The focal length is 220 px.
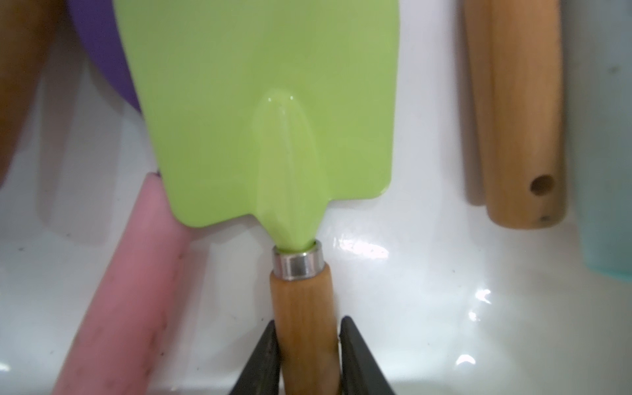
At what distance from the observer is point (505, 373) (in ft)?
0.332

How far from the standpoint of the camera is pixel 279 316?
73mm

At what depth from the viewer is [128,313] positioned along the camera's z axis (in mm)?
66

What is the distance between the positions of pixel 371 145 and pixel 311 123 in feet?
0.070

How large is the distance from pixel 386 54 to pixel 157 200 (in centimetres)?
8.2

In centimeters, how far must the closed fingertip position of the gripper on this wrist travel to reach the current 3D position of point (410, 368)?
5.7

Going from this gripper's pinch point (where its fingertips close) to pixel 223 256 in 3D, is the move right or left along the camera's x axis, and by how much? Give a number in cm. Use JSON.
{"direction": "left", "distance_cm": 3.4}

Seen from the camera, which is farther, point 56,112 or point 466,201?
point 466,201

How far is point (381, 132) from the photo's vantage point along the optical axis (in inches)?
2.90

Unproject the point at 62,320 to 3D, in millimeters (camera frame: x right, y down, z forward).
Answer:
(-89, 40, 79)

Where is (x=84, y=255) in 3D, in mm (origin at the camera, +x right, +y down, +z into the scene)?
(-78, 17, 76)

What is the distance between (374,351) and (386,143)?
0.089 metres

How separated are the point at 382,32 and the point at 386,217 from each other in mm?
60

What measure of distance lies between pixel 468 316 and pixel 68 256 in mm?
165

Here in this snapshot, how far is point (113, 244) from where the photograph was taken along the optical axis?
0.253 feet

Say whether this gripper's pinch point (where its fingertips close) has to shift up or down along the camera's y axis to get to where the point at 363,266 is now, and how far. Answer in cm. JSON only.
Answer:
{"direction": "up", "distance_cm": 2.5}

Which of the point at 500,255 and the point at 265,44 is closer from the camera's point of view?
the point at 265,44

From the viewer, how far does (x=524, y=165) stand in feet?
0.233

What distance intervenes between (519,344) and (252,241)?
4.92 inches

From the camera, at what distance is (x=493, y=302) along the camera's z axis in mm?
101

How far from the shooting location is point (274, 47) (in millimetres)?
63

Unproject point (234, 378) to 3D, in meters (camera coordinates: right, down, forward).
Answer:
(-0.033, 0.071, 0.095)

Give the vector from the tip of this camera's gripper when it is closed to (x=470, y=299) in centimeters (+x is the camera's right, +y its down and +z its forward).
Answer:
(7.6, -0.8, 0.9)

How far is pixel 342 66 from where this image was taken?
6.8cm
